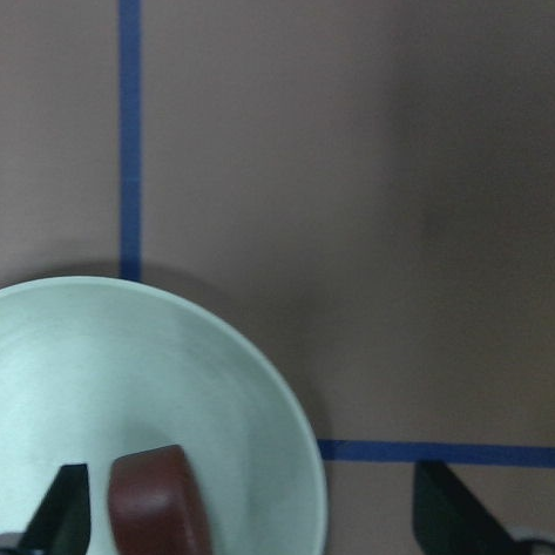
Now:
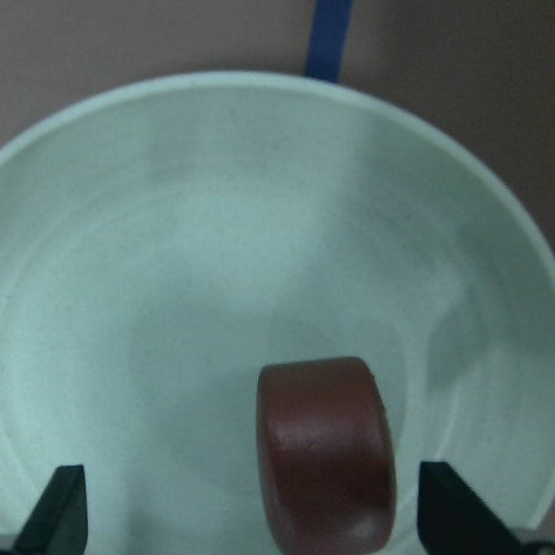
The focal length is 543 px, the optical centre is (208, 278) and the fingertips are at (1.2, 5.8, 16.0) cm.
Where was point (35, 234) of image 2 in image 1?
out of view
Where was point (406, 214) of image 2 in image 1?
[196, 345]
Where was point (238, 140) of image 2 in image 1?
[82, 310]
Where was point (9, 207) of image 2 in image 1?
out of view
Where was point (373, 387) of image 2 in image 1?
[185, 464]
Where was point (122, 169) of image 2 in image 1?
[10, 334]
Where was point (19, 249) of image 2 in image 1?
out of view
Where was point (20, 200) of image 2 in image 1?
out of view
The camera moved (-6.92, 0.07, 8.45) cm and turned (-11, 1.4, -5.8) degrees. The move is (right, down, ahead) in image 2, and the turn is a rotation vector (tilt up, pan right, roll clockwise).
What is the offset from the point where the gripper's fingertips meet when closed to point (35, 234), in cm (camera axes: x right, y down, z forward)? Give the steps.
Same point in image 1: out of view, so can't triangulate
Depth ≈ 16.2 cm
Right of the camera = (x − centre x) × depth ÷ focal length = (35 − 208) × 16.2 ÷ 543 = -5.2 cm
Down from the camera = (y − centre y) × depth ÷ focal length = (234 − 278) × 16.2 ÷ 543 = -1.3 cm
Offset = (right, down, depth) − fingertips = (-5.2, -1.3, 16.2) − (1.2, 5.8, 16.0) = (-6.4, -7.1, 0.2) cm
Would closing now pinch that exact spot? no
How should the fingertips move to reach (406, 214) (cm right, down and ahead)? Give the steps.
Same point in image 1: (196, 345)
Lens distortion: small
With the camera's turn undone = (196, 345) rotated by (11, -1.4, 5.8) degrees = (181, 238)
Parallax in x = 181 − 406 = -225 px
Pixels from centre = 181 − 208 = -27 px
Depth = (focal length × move right − pixels from centre × move ahead) ÷ parallax = (543 × (-6.92) − (-27) × 8.45) ÷ (-225) = (-3757.56 − (-228.15)) ÷ (-225) = -3529.41 ÷ (-225) = 15.7 cm
Right of the camera = (x − centre x) × depth ÷ focal length = (406 − 208) × 15.7 ÷ 543 = 5.7 cm
Down from the camera = (y − centre y) × depth ÷ focal length = (214 − 278) × 15.7 ÷ 543 = -1.9 cm
Offset = (right, down, depth) − fingertips = (5.7, -1.9, 15.7) − (1.2, 5.8, 16.0) = (4.5, -7.7, -0.3) cm
Would closing now pinch that exact spot? no
